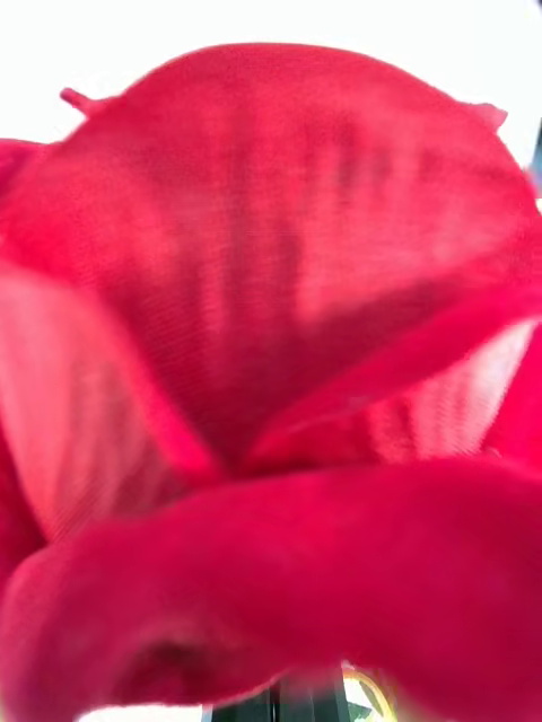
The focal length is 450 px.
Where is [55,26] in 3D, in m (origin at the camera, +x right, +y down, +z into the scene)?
(-0.093, -0.149, 0.194)

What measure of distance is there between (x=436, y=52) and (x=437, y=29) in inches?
0.51

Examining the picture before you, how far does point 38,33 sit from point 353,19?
17.8 centimetres

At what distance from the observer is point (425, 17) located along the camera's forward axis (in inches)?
11.24

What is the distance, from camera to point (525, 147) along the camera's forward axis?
0.361 meters

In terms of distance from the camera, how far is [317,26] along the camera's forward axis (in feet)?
0.827

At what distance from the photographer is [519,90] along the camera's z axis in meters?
0.342

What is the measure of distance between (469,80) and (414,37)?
0.191 ft

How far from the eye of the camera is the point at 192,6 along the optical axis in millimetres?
218

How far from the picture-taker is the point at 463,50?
1.006 feet

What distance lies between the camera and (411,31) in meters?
0.283

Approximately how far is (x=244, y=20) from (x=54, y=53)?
100 millimetres

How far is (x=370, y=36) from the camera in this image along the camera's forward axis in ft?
0.885

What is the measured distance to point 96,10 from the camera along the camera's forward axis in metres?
0.200

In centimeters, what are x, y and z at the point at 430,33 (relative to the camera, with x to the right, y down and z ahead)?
(10.9, -21.8, 29.0)

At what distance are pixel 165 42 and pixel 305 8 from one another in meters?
0.088

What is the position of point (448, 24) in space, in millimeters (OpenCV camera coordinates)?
(124, -228, 295)
